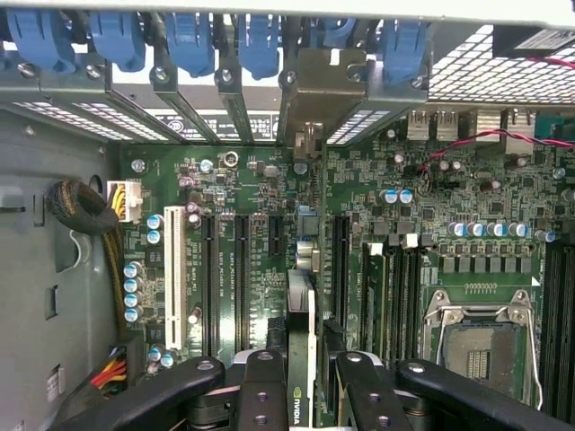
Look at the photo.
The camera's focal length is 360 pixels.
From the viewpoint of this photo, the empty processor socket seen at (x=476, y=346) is 9 inches away.
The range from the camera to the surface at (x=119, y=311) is 9 inches.
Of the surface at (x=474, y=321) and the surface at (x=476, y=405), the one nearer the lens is the surface at (x=476, y=405).
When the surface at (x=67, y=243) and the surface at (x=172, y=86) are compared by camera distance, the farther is the surface at (x=67, y=243).
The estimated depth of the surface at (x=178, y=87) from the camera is 4 inches.
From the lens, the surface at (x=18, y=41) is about 4 inches away.
